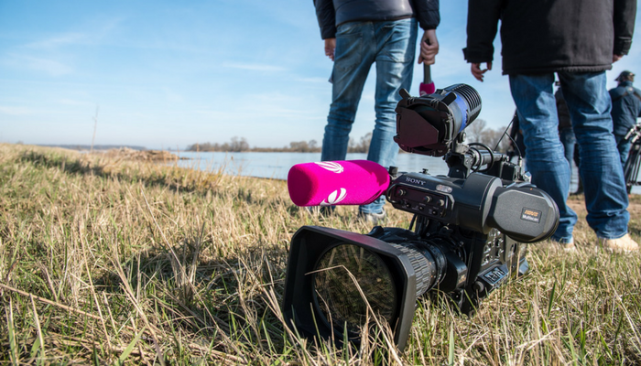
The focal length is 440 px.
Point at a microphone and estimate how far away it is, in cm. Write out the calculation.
Position in the image: (337, 183)
Edge pixels: (287, 185), (389, 179)
Size in the image = sqrt((389 - 287)^2 + (185 - 179)^2) = 102 px
Real size: about 13.6 cm
Distance = focal length * real size / size in the image = 440 * 13.6 / 102 = 58.7 cm
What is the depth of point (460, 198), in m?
0.597
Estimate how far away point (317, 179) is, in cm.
55.5
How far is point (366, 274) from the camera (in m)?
0.615
